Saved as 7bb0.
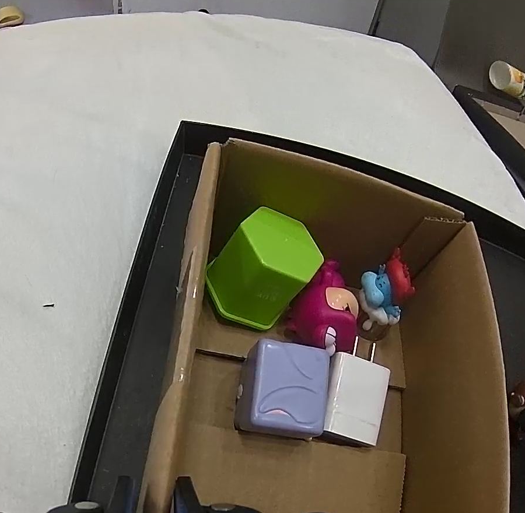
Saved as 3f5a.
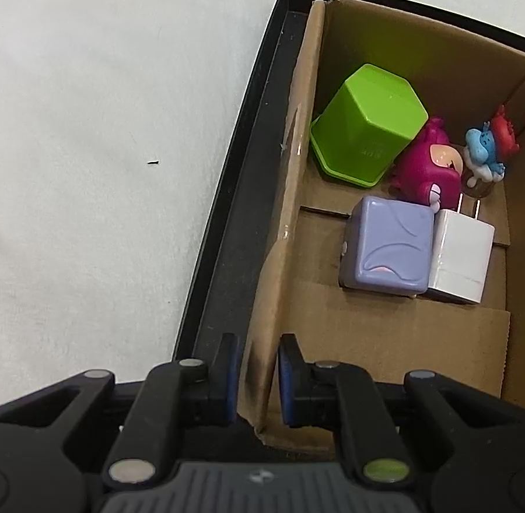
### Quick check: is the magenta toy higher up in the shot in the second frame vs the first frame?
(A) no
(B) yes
B

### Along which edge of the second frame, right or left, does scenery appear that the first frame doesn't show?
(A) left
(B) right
A

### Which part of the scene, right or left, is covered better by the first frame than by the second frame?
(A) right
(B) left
A

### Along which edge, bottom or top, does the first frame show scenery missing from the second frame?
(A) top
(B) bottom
A

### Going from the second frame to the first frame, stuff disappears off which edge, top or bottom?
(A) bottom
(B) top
A

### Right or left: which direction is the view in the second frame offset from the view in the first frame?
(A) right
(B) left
B

